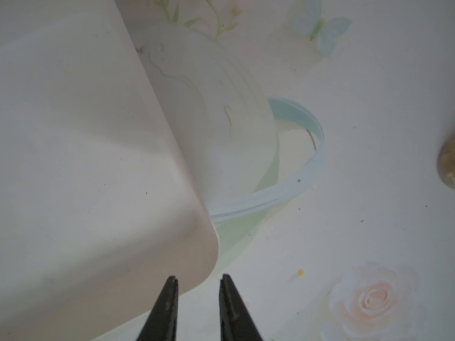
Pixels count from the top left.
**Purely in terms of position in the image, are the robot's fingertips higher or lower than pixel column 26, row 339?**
higher

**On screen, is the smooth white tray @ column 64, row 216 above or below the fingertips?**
above

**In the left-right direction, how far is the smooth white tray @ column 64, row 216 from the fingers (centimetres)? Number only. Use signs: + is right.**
-9.9

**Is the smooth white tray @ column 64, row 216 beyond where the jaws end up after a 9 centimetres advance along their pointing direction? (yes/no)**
no

